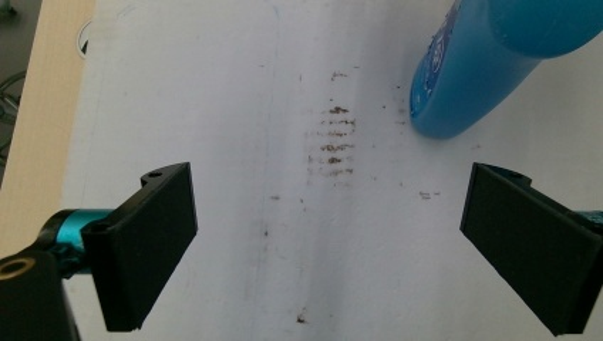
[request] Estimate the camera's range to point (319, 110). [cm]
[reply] It's roughly 27.4 cm from the lens.
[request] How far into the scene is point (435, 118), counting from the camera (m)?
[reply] Around 0.221 m.
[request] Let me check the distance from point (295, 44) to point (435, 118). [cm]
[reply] Somewhere around 14.5 cm.
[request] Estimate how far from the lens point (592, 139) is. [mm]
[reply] Estimated at 241 mm.
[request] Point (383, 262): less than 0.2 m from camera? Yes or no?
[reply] No.
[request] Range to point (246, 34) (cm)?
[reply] Looks like 29.5 cm.
